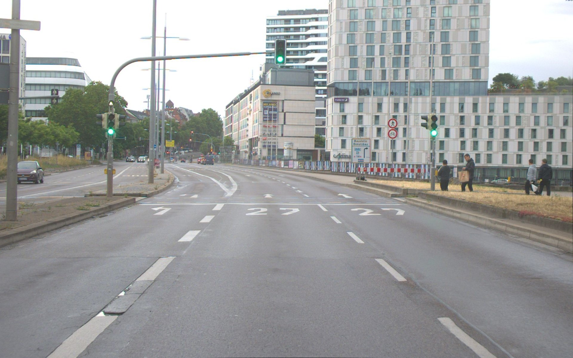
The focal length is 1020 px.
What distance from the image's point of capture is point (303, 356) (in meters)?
8.30

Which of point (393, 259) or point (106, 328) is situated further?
point (393, 259)

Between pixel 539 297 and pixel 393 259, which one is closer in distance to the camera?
pixel 539 297

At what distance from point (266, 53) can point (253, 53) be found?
19.7 inches

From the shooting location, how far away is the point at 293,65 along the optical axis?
38.9m

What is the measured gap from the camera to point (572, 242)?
17.4 metres

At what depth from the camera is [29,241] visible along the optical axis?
1943 cm

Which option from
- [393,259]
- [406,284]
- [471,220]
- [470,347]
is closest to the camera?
[470,347]

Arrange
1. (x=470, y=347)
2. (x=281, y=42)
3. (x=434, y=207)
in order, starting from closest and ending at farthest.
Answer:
(x=470, y=347) < (x=434, y=207) < (x=281, y=42)

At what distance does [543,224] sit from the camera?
21.1 meters

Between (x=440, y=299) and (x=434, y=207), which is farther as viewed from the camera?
(x=434, y=207)

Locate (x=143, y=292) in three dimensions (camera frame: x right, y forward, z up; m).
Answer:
(-1.68, 12.19, -1.39)

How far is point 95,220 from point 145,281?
43.8ft

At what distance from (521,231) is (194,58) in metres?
20.6

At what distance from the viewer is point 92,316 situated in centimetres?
1029

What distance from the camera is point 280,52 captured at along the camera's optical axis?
39.2m

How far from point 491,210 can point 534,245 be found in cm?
747

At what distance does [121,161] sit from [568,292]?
93.7 feet

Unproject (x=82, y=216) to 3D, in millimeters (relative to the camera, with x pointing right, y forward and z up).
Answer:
(-4923, 24930, -999)

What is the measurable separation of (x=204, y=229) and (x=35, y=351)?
14342 millimetres

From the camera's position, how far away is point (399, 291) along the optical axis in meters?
12.4

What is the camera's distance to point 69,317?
10.3 meters

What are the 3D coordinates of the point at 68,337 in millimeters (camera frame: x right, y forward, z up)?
(-1926, 9117, -1436)
